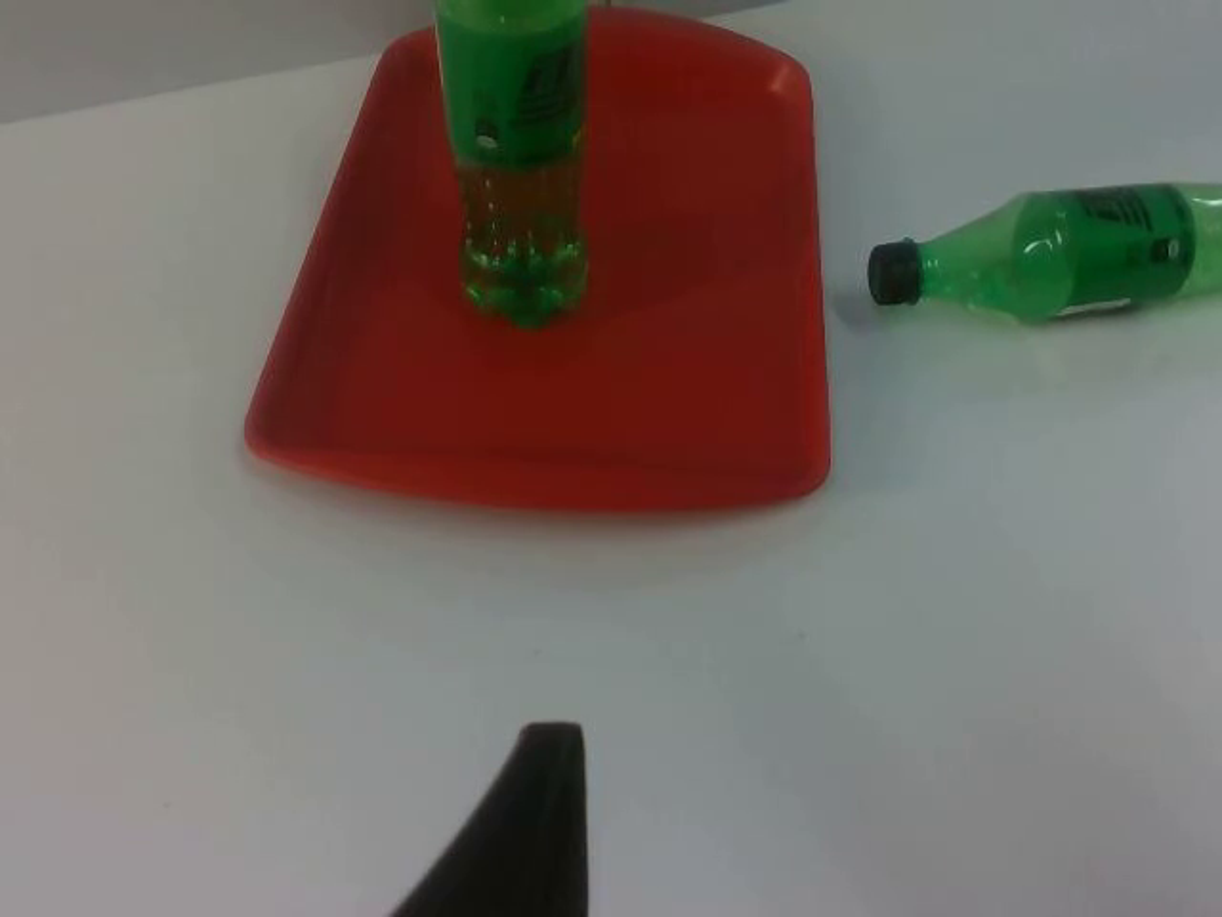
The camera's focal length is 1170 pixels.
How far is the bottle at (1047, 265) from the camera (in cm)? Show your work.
Real size ~ 5.9 cm
Edge pixels: (1041, 193), (1052, 318)
Size in the image = sqrt((1052 - 1041)**2 + (318 - 193)**2) = 125 px
Distance = focal length * real size / size in the image = 1170 * 5.9 / 125 = 55.2 cm
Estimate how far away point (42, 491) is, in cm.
49.8
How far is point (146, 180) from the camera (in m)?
0.640
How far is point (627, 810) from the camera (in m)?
0.414
